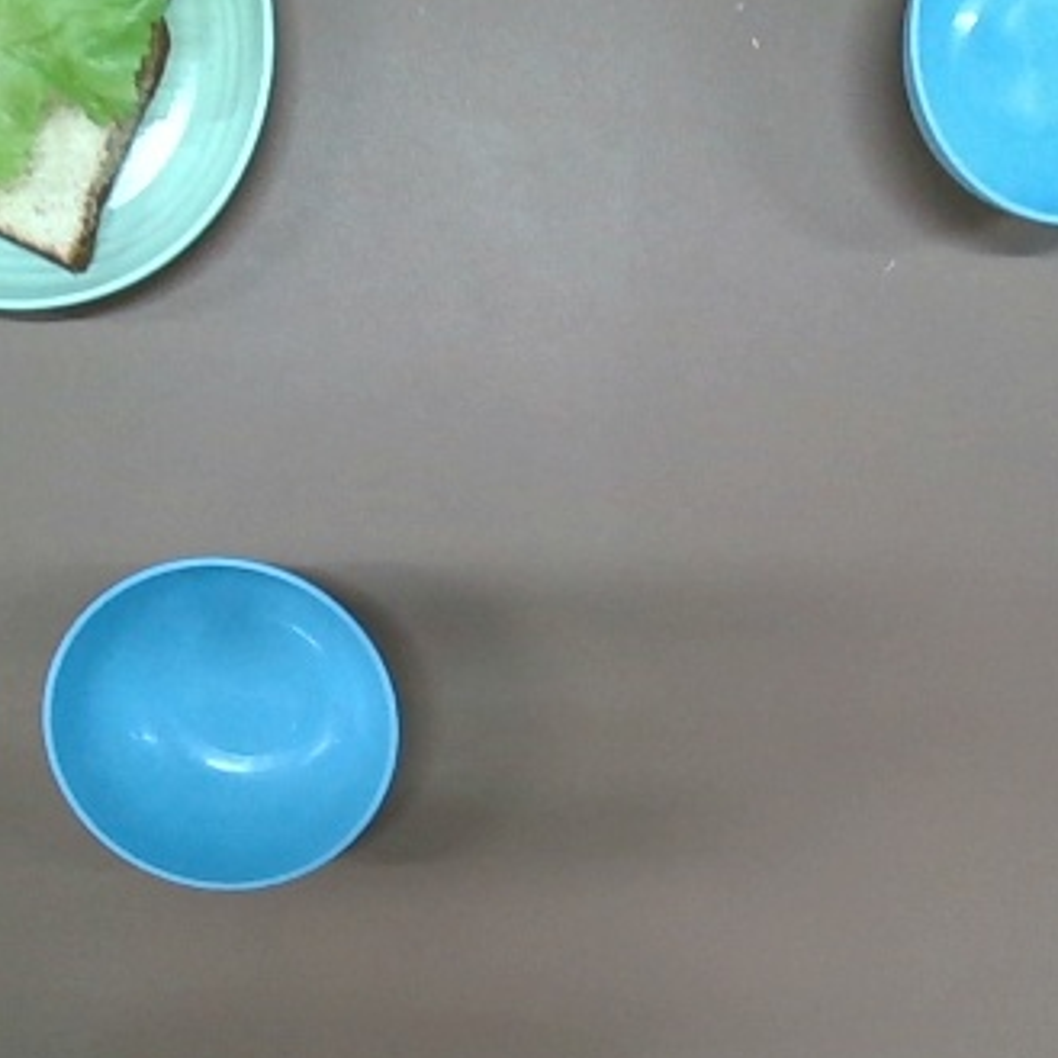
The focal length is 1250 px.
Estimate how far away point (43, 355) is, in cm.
49.1
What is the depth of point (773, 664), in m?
0.550
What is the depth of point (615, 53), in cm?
47.9
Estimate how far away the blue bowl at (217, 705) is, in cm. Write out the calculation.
Physical span ~ 13.4 cm
Edges: (46, 725), (397, 725)
Apparent span = 397 - 46 = 351 px
Depth = focal length * physical span / apparent span = 1250 * 13.4 / 351 = 47.7 cm
